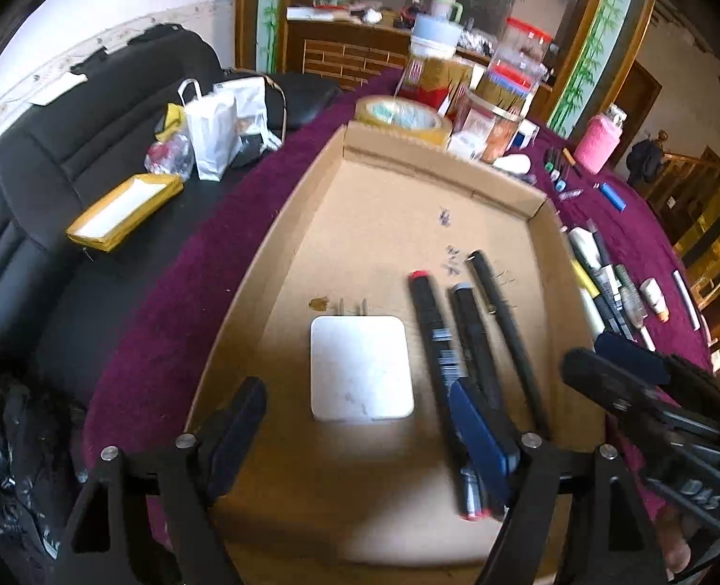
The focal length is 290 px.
Question: Okay, the grey-capped marker at (x=474, y=343) versus the packing-tape roll at (x=401, y=116): which one's closer to the camera? Use a full sentence.
Answer: Checking the grey-capped marker at (x=474, y=343) against the packing-tape roll at (x=401, y=116), the one with less depth is the grey-capped marker.

Question: Where along the depth axis is the white plug adapter at (x=361, y=367), counting from the camera in centimeters? Use a full sentence.
Answer: The white plug adapter at (x=361, y=367) is at a depth of 12.8 centimeters.

Question: Distance from the packing-tape roll at (x=401, y=116) to the spot at (x=426, y=369) in centimeters? Use a full sentence.
Answer: The distance from the spot at (x=426, y=369) to the packing-tape roll at (x=401, y=116) is 29.4 centimeters.

Question: Which object lies further away from the lens, the black pen at (x=507, y=333) or the shallow cardboard tray at (x=540, y=248)? Use a full sentence.
Answer: From the camera's viewpoint, the farther of the black pen at (x=507, y=333) and the shallow cardboard tray at (x=540, y=248) is the shallow cardboard tray.

Question: How far back from the lens is the red-capped marker at (x=431, y=329) in centimeters? Use a full sentence.
Answer: The red-capped marker at (x=431, y=329) has a depth from the camera of 15.7 centimeters.

Question: So how much further back is the spot at (x=404, y=163) than the spot at (x=506, y=279), then in centimeters? Use a full sentence.
Answer: Depth-wise, the spot at (x=404, y=163) exceeds the spot at (x=506, y=279) by 3.9 centimeters.

Question: Looking at this photo, what's the depth of the spot at (x=477, y=460) in centimeters? Use a full sentence.
Answer: The estimated depth of the spot at (x=477, y=460) from the camera is 7.9 centimeters.

